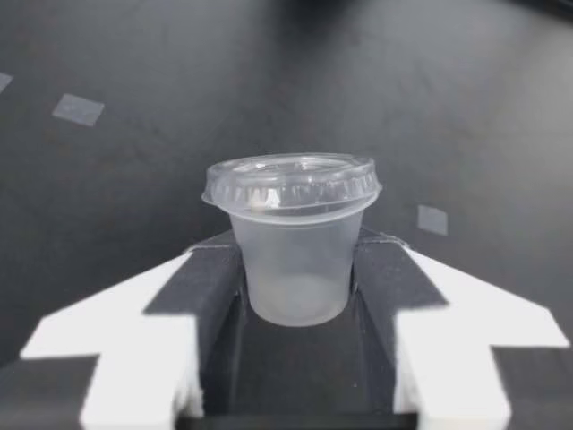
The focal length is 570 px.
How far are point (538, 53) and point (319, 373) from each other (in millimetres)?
371

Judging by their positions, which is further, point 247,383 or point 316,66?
point 316,66

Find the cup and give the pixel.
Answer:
(291, 243)

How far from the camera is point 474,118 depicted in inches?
16.46

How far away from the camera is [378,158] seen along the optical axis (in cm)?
36.6

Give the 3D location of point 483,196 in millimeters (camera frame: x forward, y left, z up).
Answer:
(372, -116, 10)

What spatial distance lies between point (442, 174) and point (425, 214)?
0.04 metres

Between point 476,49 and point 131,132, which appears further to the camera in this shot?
point 476,49

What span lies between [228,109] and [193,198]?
75mm

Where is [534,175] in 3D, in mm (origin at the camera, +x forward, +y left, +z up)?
(399, -161, 26)

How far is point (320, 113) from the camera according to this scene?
1.237ft

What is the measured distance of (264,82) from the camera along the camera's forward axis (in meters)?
0.38

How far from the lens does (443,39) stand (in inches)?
18.49

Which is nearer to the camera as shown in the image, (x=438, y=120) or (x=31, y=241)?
(x=31, y=241)

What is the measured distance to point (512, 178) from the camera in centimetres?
39.0

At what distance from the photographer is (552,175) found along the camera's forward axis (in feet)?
1.33

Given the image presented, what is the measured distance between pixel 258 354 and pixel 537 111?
0.31 metres

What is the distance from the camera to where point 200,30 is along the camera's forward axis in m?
0.40
